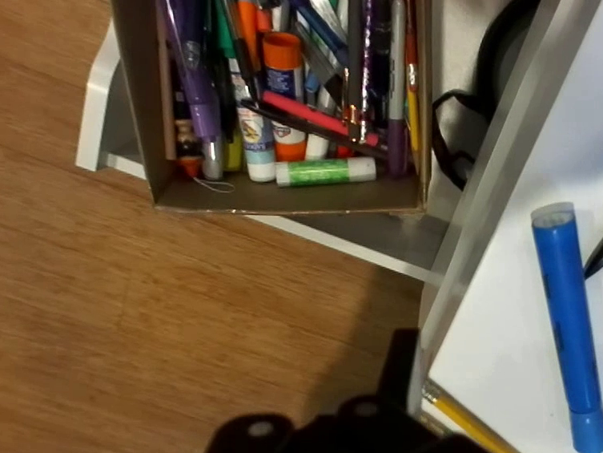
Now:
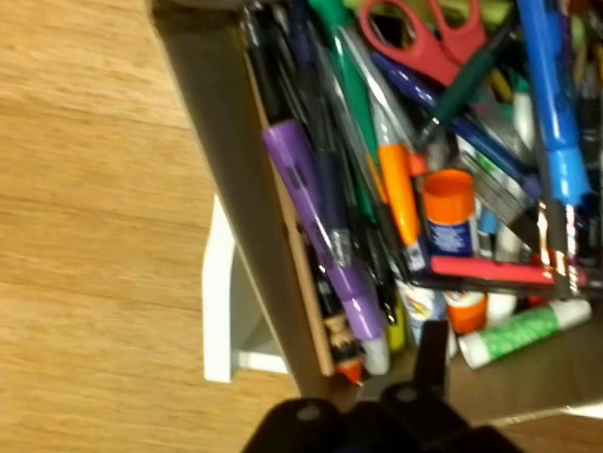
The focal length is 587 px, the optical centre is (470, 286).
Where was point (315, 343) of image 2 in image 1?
[164, 133]
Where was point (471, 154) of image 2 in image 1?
[305, 26]
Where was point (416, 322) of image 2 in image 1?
[248, 145]
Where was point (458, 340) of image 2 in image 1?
[275, 166]
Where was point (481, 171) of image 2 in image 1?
[312, 42]
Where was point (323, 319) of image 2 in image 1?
[174, 119]
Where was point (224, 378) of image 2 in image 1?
[91, 166]
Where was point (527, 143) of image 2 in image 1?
[343, 27]
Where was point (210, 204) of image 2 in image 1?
hidden
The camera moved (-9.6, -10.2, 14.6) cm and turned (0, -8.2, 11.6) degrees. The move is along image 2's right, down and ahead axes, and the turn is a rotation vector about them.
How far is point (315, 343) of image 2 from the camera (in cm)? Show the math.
Match in image 1: (164, 133)
Lens distortion: small
Corrected for the turn = (164, 133) rotated by (0, 8.2, -11.6) degrees = (241, 195)
Parallax in y = 195 - 343 = -148 px
Pixels from centre = 195 - 286 = -91 px
Depth = (focal length * move down - pixels from centre * move ahead) / parallax = (587 * (-10.2) - (-91) * 14.6) / (-148) = (-5987.4 - (-1328.6)) / (-148) = -4658.8 / (-148) = 31.5 cm
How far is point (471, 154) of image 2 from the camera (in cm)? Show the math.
Match in image 1: (305, 26)
Lens distortion: small
Corrected for the turn = (305, 26) rotated by (0, 8.2, -11.6) degrees = (346, 64)
Parallax in x = 346 - 471 = -125 px
Pixels from centre = 346 - 470 = -124 px
Depth = (focal length * move right - pixels from centre * move ahead) / parallax = (587 * (-9.6) - (-124) * 14.6) / (-125) = (-5635.2 - (-1810.4)) / (-125) = -3824.8 / (-125) = 30.6 cm
